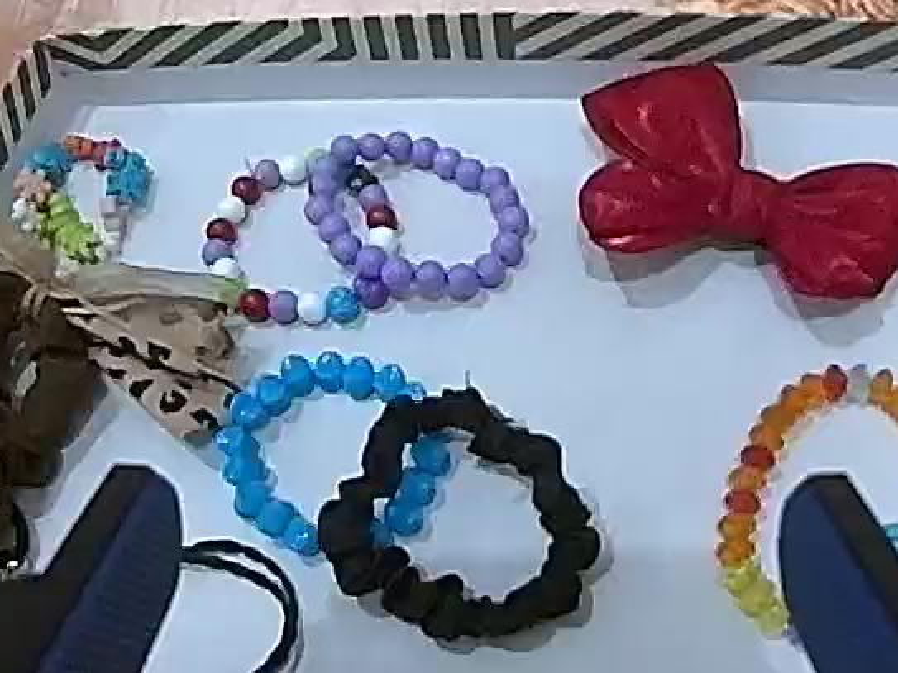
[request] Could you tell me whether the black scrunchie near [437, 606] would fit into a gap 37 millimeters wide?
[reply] Nope.
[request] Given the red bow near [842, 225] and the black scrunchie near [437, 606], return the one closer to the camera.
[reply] The black scrunchie.
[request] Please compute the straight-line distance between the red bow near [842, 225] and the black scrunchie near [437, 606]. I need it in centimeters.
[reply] 15.2 centimeters.
